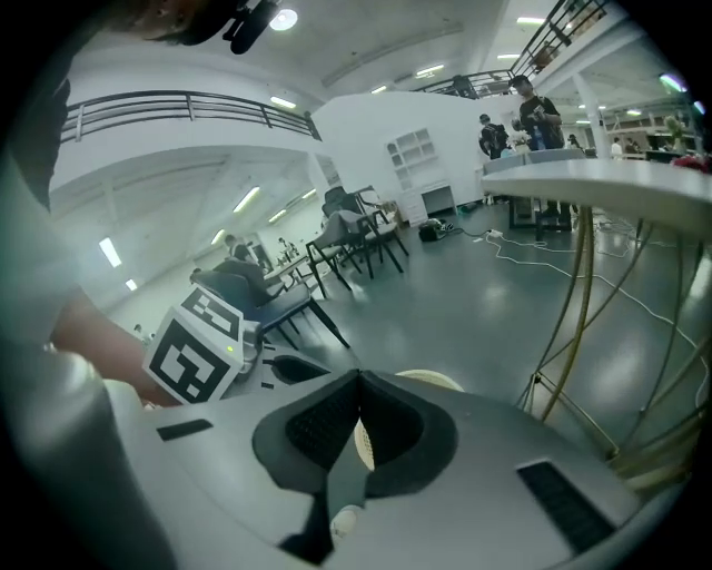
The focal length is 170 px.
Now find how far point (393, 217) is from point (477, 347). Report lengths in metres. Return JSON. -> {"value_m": 2.44}
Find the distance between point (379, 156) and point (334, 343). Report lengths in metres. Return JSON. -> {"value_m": 4.21}
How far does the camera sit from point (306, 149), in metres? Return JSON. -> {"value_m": 3.03}
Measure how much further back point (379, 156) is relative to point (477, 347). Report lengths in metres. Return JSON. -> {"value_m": 2.74}
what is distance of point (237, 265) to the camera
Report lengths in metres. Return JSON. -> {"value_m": 1.02}
